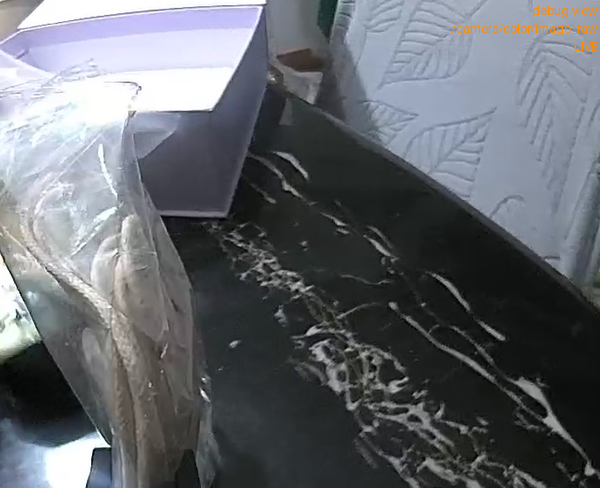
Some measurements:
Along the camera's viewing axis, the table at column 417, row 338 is 21.1 cm out.
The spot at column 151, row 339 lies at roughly 9.4 cm from the camera.
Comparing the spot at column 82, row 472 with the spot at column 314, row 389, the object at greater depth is the spot at column 314, row 389.
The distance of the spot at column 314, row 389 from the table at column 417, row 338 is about 4.9 cm.
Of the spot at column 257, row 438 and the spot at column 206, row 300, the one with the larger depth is the spot at column 206, row 300.
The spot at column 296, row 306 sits 22.2 cm from the camera.
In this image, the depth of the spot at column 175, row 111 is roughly 23.7 cm.
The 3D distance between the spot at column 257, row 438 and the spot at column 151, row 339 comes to 9.1 cm.
